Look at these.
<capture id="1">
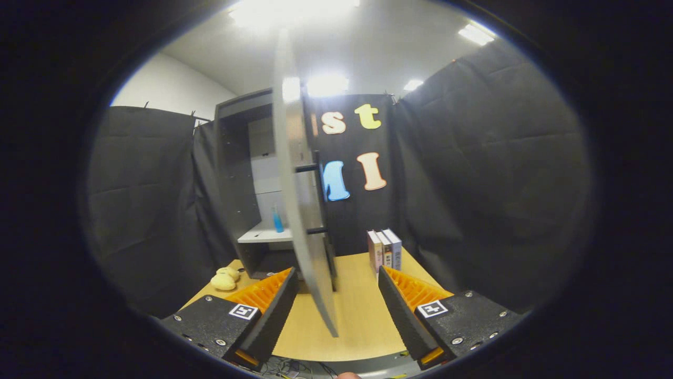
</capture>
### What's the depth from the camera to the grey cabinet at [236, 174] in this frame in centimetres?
The camera is 63.5 cm from the grey cabinet at [236, 174].

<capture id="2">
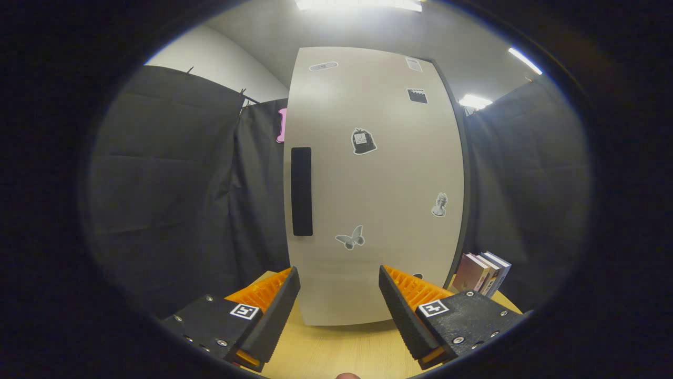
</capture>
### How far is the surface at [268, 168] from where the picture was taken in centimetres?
Approximately 97.6 cm.

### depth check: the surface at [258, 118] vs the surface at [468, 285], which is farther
the surface at [258, 118]

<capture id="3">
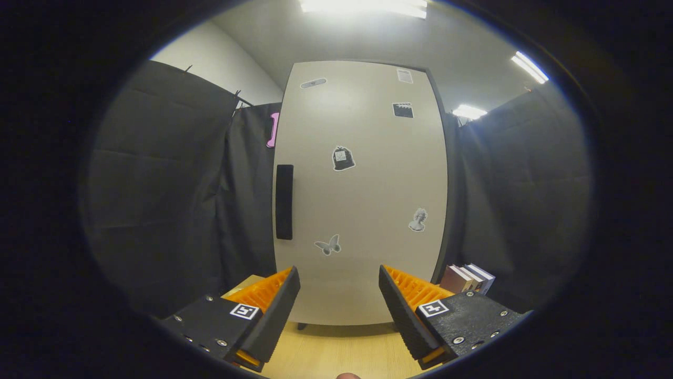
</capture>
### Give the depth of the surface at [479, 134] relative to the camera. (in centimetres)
Roughly 87.1 cm.

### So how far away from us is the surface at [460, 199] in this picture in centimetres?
It's about 93.2 cm away.

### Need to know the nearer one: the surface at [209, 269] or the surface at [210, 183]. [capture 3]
The closer one is the surface at [209, 269].

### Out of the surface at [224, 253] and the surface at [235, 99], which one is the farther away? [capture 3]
My answer is the surface at [235, 99].

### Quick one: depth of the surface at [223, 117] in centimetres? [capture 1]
Looks like 50.3 cm.

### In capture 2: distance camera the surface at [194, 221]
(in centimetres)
Roughly 66.0 cm.

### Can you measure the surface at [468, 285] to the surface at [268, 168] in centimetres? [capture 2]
Around 118.4 cm.

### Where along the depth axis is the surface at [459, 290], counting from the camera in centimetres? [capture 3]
The surface at [459, 290] sits about 35.8 cm away.

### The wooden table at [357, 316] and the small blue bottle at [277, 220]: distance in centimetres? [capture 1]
approx 52.4 cm

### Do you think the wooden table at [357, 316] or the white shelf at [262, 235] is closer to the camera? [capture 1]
The wooden table, by the look of it.

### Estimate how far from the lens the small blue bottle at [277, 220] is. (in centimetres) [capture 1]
Its depth is about 65.7 cm.

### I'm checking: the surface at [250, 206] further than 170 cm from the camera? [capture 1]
No

